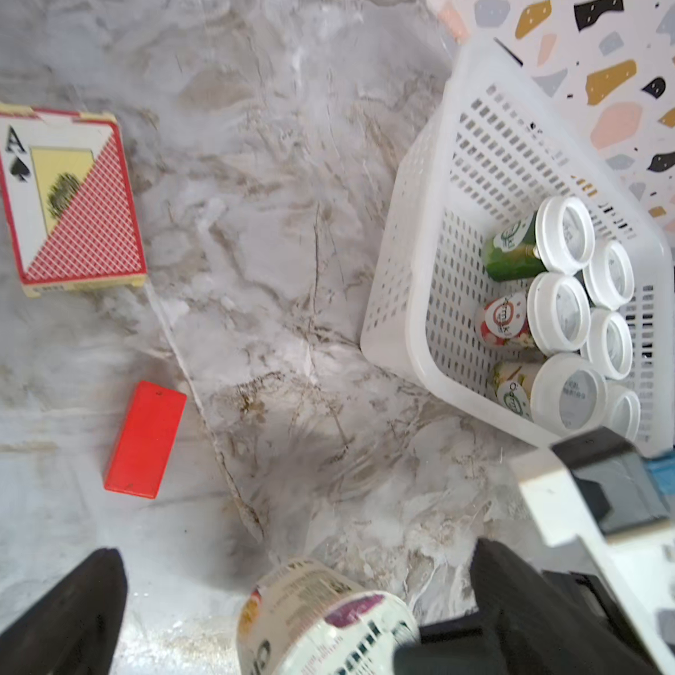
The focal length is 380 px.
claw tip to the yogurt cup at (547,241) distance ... 354 millimetres
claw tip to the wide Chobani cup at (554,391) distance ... 300 millimetres
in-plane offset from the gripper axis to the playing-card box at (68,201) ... left: 129 millimetres, up: 59 millimetres
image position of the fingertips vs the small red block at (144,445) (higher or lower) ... lower
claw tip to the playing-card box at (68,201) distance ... 217 millimetres
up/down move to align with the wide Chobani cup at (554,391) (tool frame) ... down: 83 millimetres
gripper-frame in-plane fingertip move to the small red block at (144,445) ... left: 86 millimetres, down: 53 millimetres
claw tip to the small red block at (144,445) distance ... 145 millimetres
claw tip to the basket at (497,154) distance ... 358 millimetres
